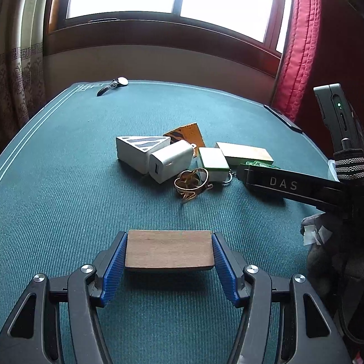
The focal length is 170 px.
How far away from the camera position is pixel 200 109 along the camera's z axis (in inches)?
13.30

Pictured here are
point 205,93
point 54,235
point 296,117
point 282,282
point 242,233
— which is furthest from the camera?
point 296,117

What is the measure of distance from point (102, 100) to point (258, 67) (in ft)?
2.250

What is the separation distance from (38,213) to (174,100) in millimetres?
335

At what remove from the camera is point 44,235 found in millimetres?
108

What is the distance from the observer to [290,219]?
0.180m

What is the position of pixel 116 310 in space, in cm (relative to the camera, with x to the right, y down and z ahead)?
(-4.3, 8.7, 8.8)

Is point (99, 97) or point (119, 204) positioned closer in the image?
point (119, 204)

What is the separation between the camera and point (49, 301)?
1.79 inches

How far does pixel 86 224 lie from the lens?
0.127m

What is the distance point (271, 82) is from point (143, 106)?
2.288ft

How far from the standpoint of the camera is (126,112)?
0.278 meters

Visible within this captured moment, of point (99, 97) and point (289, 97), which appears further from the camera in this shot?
point (289, 97)

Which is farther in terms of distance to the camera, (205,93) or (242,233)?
(205,93)

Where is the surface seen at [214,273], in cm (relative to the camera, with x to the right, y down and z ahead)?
(2.7, 7.2, 12.2)

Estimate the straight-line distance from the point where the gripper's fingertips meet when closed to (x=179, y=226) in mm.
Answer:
20

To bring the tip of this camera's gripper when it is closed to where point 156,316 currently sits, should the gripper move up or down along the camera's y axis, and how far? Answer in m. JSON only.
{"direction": "down", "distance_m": 0.051}

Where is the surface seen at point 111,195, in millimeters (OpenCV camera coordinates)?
(-67, 12, 153)

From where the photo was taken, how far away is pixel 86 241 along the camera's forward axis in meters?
0.117

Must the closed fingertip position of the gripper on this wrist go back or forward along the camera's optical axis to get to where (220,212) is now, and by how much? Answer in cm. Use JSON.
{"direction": "forward", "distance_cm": 3.6}

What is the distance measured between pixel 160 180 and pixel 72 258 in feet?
0.356

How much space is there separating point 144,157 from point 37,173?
134mm

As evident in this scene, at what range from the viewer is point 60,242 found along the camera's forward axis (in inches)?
4.28

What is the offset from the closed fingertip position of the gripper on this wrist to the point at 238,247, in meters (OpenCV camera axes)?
(0.061, 0.017, 0.014)

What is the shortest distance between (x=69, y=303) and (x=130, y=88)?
0.454 meters

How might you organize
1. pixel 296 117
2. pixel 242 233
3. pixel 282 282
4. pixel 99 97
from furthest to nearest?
pixel 296 117, pixel 99 97, pixel 242 233, pixel 282 282

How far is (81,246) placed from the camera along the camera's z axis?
11.3 centimetres
